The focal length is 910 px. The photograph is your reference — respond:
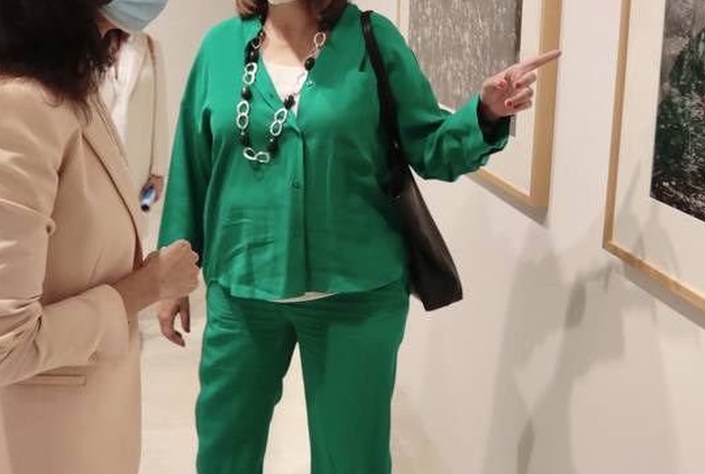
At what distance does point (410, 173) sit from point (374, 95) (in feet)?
0.69

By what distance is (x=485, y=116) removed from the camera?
194 cm

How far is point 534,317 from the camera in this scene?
2406 millimetres

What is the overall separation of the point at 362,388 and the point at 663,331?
0.73 m

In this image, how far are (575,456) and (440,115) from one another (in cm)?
86

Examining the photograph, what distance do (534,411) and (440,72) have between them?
117 centimetres

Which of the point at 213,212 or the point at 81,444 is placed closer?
the point at 81,444

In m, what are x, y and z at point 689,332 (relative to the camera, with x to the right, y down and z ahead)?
(0.62, 0.17, 1.69)

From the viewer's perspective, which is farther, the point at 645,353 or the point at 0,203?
the point at 645,353

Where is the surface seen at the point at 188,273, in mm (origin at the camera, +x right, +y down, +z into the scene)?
(-267, 56, 1504)

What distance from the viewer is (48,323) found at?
1283mm

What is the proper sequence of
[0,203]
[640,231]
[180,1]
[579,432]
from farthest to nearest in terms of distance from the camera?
1. [180,1]
2. [579,432]
3. [640,231]
4. [0,203]

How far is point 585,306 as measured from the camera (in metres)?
2.10

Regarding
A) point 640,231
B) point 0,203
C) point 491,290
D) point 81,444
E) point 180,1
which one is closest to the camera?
point 0,203

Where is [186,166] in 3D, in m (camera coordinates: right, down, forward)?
(-0.42, -0.18, 2.29)

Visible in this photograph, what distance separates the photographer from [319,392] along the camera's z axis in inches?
87.4

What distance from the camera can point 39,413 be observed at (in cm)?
138

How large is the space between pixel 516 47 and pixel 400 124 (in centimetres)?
47

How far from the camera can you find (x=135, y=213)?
1479 millimetres

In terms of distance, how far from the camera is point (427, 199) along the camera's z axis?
3.39 meters

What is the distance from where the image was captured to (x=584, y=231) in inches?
82.4

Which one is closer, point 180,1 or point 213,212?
point 213,212

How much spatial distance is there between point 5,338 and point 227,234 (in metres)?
0.99
